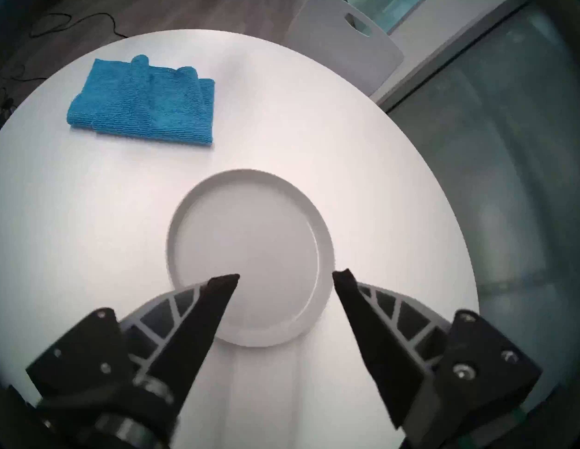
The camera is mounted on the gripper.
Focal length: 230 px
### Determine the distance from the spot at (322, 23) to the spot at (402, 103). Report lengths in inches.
~22.0 inches

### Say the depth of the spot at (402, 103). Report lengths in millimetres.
~1037 millimetres

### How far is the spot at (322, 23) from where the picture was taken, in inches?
~28.6 inches

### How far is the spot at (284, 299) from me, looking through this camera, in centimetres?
~24.2 centimetres

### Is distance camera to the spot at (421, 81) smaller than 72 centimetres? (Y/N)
N

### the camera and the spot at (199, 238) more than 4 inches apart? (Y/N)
Y

